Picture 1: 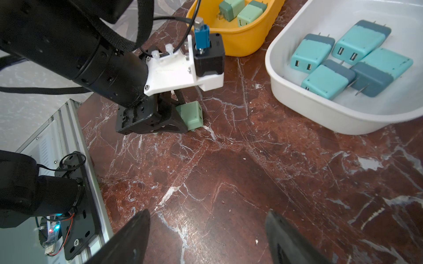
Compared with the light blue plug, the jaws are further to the left in the image.
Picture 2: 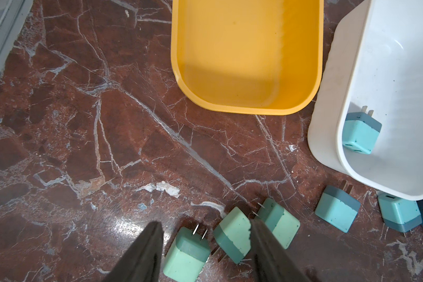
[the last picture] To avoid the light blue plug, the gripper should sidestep left.
